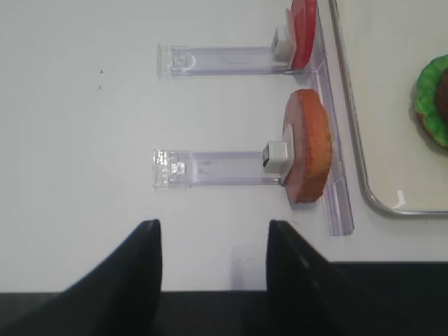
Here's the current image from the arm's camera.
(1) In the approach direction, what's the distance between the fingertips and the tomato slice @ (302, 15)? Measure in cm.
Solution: Approximately 26.7 centimetres.
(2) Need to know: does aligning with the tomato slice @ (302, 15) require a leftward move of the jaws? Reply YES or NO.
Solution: NO
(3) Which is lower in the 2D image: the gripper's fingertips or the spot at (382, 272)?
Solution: The spot at (382, 272).
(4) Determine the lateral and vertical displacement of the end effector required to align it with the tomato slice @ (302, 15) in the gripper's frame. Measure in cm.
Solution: Right by 8.8 centimetres, up by 6.3 centimetres.
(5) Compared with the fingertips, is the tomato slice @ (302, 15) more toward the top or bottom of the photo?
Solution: Top.
